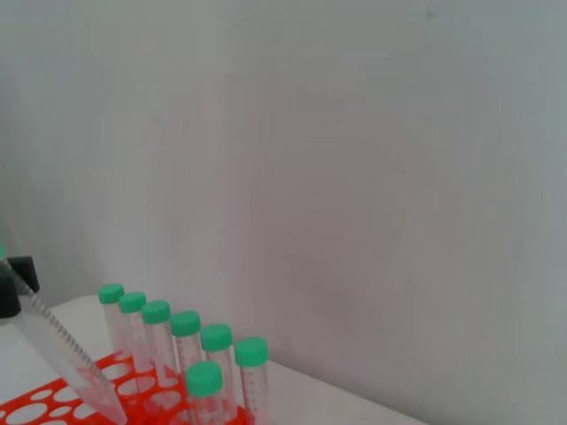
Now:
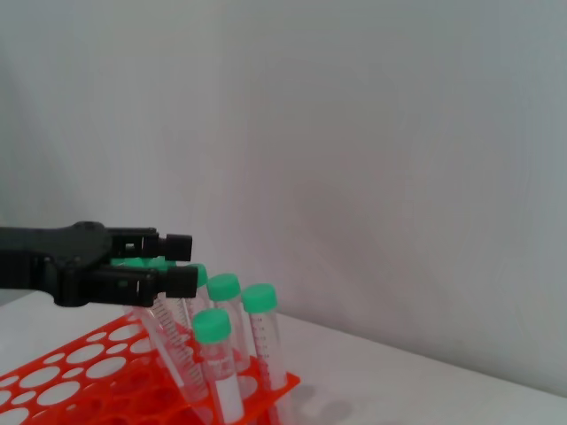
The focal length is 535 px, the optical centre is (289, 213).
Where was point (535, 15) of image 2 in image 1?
[530, 101]
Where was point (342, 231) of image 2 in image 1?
[335, 283]
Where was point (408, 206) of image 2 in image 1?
[401, 266]
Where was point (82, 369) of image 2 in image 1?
[70, 408]
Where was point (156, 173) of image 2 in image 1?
[155, 210]
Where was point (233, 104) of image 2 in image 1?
[237, 153]
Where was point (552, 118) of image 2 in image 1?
[541, 197]
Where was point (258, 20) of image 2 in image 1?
[267, 78]
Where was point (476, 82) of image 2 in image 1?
[471, 157]
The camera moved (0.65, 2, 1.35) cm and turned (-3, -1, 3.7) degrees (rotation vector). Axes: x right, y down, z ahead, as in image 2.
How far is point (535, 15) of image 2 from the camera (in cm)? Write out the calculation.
Match in image 1: (530, 101)
Lens distortion: small
Corrected for the turn = (530, 101) rotated by (3, 1, -3.7) degrees = (536, 54)
Parallax in y = 54 - 15 = 39 px
Pixels from centre = 54 - 213 = -159 px
Depth = (focal length * move down - pixels from centre * move ahead) / parallax = (535 * 2 - (-159) * 1.35) / 39 = (1070 - (-214.65)) / 39 = 1284.65 / 39 = 32.9 cm
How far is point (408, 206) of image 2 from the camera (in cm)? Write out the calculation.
Match in image 1: (401, 266)
Lens distortion: small
Corrected for the turn = (401, 266) rotated by (3, 1, -3.7) degrees = (413, 230)
Parallax in y = 230 - 206 = 24 px
Pixels from centre = 230 - 213 = 17 px
Depth = (focal length * move down - pixels from centre * move ahead) / parallax = (535 * 2 - 17 * 1.35) / 24 = (1070 - 22.95) / 24 = 1047.05 / 24 = 43.6 cm
